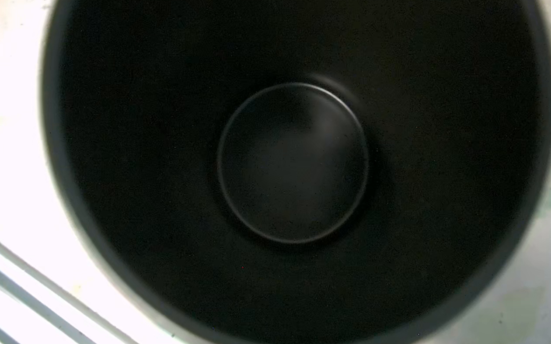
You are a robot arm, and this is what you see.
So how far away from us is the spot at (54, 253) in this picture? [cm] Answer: 18.8 centimetres
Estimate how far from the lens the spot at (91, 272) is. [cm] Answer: 18.4 centimetres
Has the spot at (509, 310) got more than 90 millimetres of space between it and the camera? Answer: yes
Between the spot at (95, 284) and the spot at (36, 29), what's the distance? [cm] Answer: 15.0 centimetres
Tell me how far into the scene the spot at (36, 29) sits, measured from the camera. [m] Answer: 0.189 metres
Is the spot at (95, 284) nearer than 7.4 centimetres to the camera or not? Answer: no
